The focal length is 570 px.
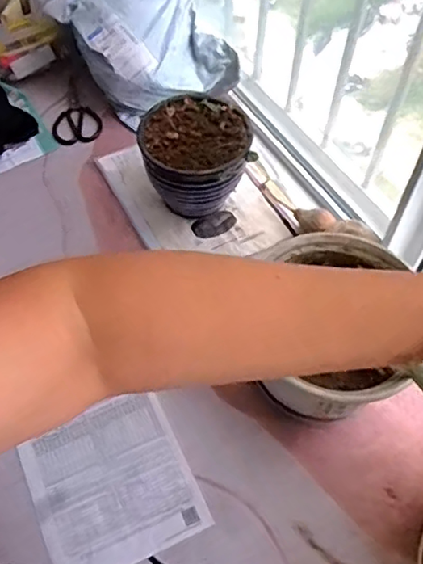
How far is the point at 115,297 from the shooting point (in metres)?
0.303

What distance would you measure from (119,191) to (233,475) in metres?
0.569

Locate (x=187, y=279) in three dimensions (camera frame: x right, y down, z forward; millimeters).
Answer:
(-13, -1, 306)

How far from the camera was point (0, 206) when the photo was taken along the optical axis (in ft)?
3.497

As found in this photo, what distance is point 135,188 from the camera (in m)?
1.079

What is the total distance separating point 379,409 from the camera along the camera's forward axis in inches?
33.32

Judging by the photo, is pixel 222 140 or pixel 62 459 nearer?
pixel 62 459

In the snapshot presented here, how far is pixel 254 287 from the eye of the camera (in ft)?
0.993

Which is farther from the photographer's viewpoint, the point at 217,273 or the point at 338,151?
the point at 338,151

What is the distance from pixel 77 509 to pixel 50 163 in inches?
25.39

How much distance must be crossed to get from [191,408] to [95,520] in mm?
193

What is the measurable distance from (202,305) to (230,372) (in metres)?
0.050

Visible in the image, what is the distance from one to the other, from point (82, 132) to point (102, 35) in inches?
7.45

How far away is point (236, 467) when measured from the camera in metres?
0.790

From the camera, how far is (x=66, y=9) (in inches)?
41.35

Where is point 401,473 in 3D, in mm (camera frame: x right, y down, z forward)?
(251, 255, 802)

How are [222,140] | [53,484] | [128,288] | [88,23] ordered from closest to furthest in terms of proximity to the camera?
[128,288], [53,484], [222,140], [88,23]

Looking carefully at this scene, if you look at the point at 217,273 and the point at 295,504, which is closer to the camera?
the point at 217,273

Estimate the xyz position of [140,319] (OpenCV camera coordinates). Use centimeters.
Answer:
(-3.8, 2.0, 29.8)

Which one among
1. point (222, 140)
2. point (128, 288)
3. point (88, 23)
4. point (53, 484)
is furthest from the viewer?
point (88, 23)

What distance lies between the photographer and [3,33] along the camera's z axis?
109.7 cm

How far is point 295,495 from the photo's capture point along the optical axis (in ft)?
2.535

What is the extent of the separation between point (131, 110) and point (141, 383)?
888mm
